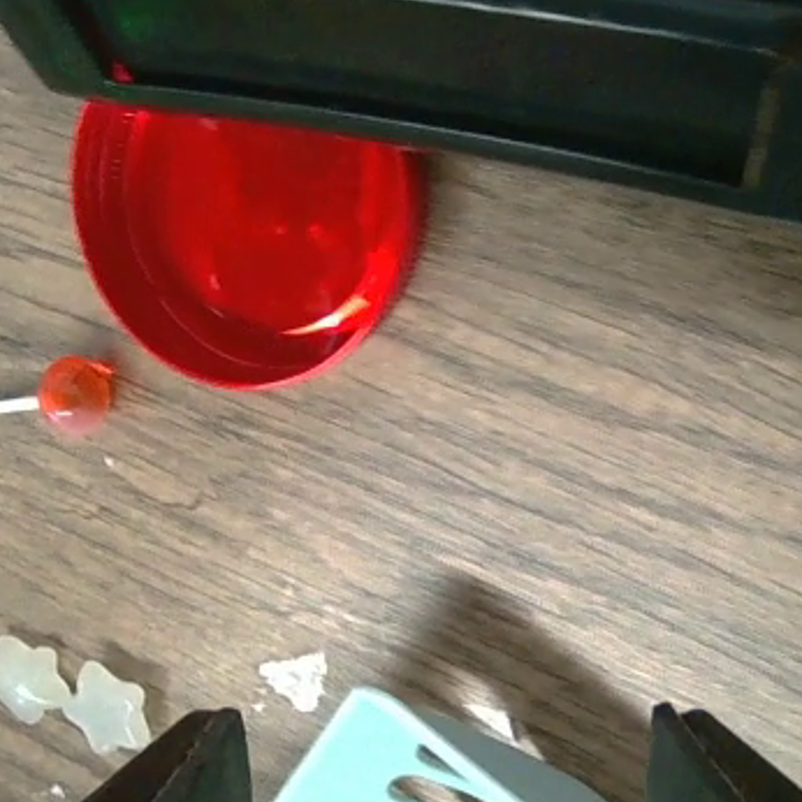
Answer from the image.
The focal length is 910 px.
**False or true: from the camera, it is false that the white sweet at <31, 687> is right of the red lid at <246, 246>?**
true

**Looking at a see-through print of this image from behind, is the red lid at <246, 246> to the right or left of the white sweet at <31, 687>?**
left

